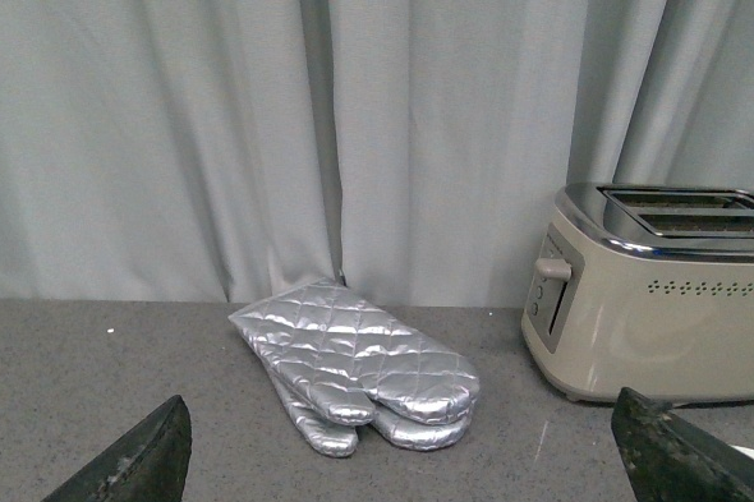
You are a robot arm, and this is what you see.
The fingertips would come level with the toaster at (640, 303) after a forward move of 312 mm.
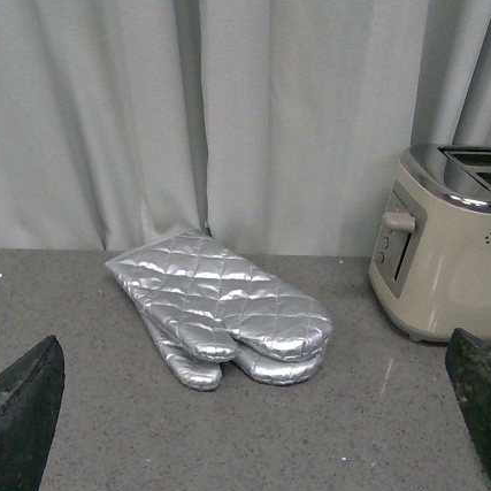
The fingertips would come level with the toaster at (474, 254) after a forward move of 310 mm.
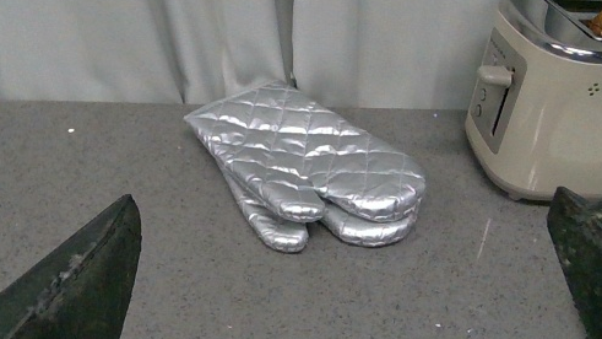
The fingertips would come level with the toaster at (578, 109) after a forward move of 311 mm.
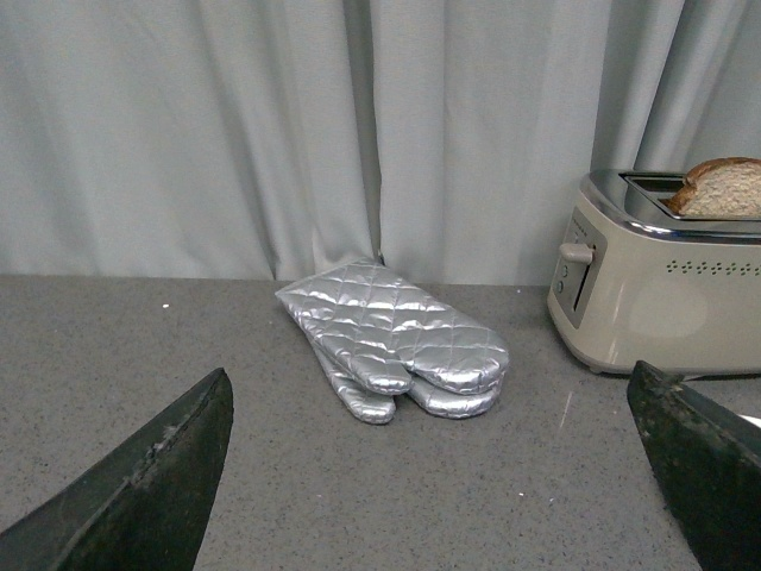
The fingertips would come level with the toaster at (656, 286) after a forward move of 312 mm.
